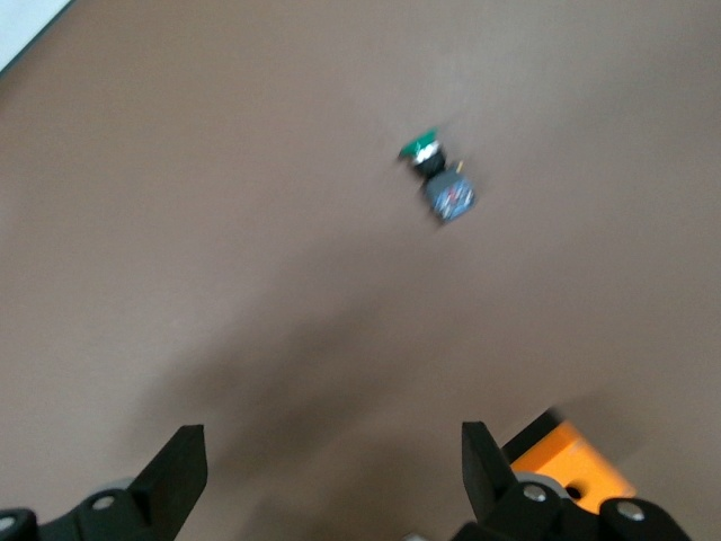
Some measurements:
The distance from the camera to the green button at x=436, y=180 comes out to 39 centimeters.
Between the surface at x=99, y=131 and the surface at x=195, y=497, the one that comes first in depth is the surface at x=195, y=497.
When the surface at x=575, y=514 and the surface at x=479, y=98 are compared by distance to the camera, the closer is the surface at x=575, y=514.
In this image, the depth of the surface at x=393, y=120 is roughly 41 centimeters.
Along the camera's viewing axis, the surface at x=179, y=494 is 13 centimeters out.
The range from the camera to the surface at x=611, y=355 is 44 centimeters.
Measured in 3D, the distance from the surface at x=195, y=497 to the green button at x=436, y=180 is 32 centimeters.
